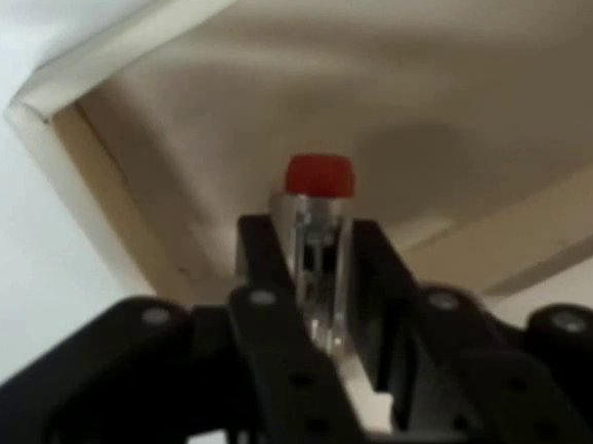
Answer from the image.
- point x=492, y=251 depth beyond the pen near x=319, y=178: 3.2 cm
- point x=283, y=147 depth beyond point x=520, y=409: 8.5 cm
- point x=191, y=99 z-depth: 17.5 cm
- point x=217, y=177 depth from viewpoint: 18.5 cm
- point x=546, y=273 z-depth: 19.3 cm
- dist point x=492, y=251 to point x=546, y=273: 1.3 cm
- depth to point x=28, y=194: 17.9 cm
